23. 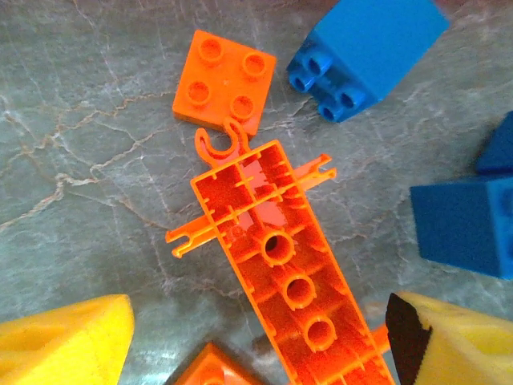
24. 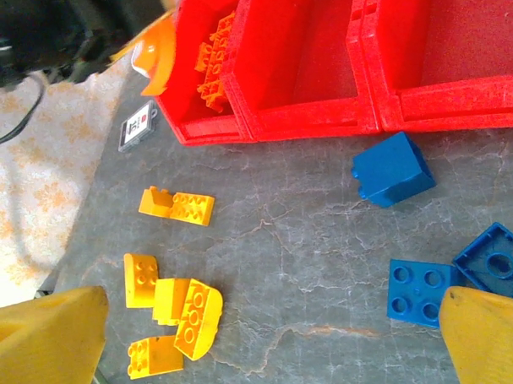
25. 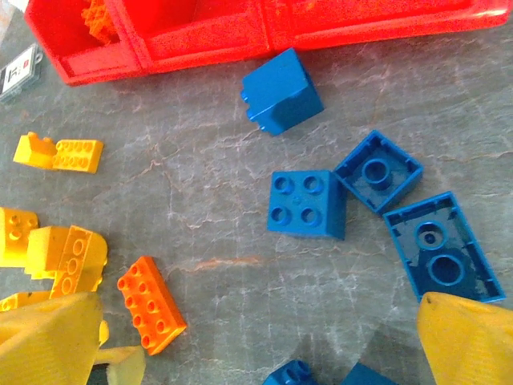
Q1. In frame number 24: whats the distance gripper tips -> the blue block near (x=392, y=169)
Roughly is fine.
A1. Estimated at 14 centimeters.

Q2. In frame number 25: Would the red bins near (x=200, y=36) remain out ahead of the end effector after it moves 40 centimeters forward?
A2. No

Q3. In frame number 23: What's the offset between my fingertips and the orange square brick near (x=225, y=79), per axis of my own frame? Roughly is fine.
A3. To get to the orange square brick near (x=225, y=79): 1 centimeter to the left, 6 centimeters up and 5 centimeters forward.

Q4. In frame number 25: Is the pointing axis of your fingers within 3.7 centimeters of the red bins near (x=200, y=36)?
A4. No

